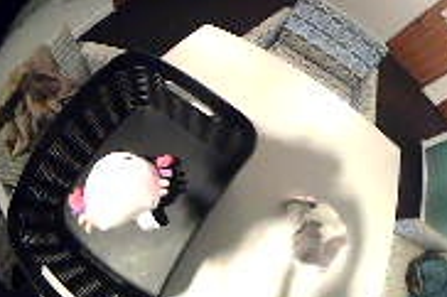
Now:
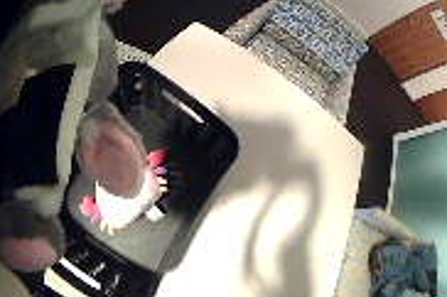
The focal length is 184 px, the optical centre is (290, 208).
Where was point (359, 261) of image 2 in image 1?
[396, 279]
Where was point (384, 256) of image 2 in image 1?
[423, 272]
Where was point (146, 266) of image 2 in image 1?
[145, 288]
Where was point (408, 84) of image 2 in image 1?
[430, 88]
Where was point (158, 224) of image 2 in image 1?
[161, 239]
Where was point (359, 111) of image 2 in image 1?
[386, 117]
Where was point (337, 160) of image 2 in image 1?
[373, 164]
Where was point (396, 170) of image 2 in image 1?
[427, 180]
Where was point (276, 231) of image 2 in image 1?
hidden
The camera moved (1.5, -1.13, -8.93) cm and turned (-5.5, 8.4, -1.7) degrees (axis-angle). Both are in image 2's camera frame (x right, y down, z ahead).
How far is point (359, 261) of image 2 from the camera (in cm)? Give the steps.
Same point in image 1: (396, 279)
Lens distortion: too large to triangulate
Estimated depth: about 120.2 cm
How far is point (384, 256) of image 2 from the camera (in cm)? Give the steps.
Same point in image 1: (423, 272)
Lens distortion: too large to triangulate
Estimated depth: about 119.9 cm
